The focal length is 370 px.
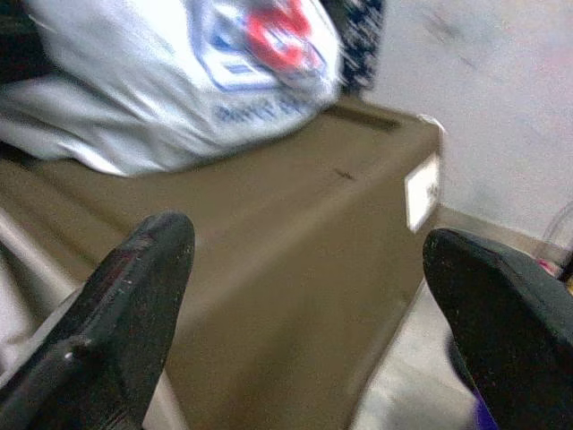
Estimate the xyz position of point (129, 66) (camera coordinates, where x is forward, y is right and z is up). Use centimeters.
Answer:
(21.9, -9.5, 9.0)

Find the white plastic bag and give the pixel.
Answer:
(179,81)

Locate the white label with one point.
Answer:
(421, 190)

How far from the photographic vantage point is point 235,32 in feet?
0.863

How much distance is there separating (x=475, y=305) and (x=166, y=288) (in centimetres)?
6.7

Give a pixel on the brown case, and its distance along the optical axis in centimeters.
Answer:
[296,269], 19.9 centimeters

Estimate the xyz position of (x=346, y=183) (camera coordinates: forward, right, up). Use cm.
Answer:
(24.9, 4.1, 2.2)

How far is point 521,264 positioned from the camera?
0.070 m

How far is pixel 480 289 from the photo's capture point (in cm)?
7.6

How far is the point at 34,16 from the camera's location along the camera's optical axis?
205 millimetres

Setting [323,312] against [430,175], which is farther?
[430,175]

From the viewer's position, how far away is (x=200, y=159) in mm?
276

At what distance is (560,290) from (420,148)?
0.904 ft

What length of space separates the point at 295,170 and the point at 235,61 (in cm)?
9.1

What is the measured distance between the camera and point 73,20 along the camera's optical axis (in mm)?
208

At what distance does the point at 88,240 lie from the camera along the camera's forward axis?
0.180 m

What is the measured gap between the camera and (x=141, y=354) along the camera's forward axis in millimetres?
68

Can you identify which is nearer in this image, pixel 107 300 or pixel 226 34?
pixel 107 300

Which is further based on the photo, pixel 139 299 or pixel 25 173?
pixel 25 173

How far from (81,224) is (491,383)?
0.194 metres
